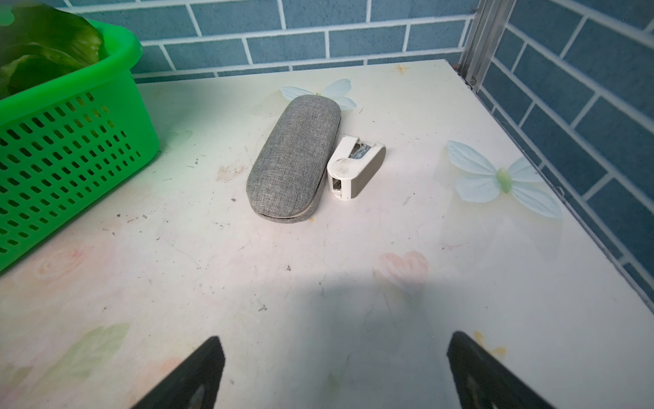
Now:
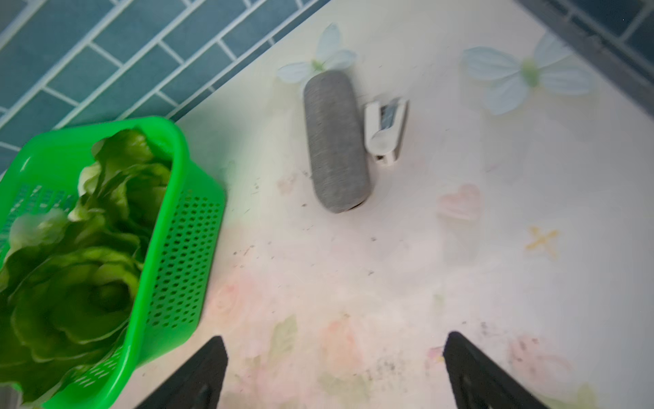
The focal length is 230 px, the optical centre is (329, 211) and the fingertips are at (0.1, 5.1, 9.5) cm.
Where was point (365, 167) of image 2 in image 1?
[316, 185]
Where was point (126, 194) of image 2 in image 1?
[20, 66]
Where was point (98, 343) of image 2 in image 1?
out of view
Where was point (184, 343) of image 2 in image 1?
out of view
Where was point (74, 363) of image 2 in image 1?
out of view
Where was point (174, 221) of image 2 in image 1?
[51, 118]
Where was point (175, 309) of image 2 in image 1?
out of view
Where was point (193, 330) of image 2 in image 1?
out of view
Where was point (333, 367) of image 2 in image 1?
out of view
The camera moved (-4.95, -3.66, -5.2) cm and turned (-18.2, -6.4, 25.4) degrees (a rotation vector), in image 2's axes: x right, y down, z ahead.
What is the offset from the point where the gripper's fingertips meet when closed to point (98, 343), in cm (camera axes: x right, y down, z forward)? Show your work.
Match in image 1: out of view, so can't triangulate
Depth by eye ~ 19.9 cm
Right of the camera ~ -20.1 cm
Down from the camera ~ 10.6 cm
From the fingertips = (right, down, depth) - fingertips = (-20.1, 10.6, 19.9) - (0.1, 5.1, 9.5) = (-20.2, 5.5, 10.4) cm
Would the fingertips close on that exact spot? no
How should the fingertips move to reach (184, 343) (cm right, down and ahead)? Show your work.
Match in image 1: out of view, so can't triangulate
Depth by eye ~ 27.0 cm
Right of the camera ~ -17.2 cm
Down from the camera ~ 14.4 cm
From the fingertips = (right, down, depth) - fingertips = (-17.2, 14.4, 27.0) - (0.1, 5.1, 9.5) = (-17.3, 9.3, 17.5) cm
Would the fingertips close on that exact spot? no
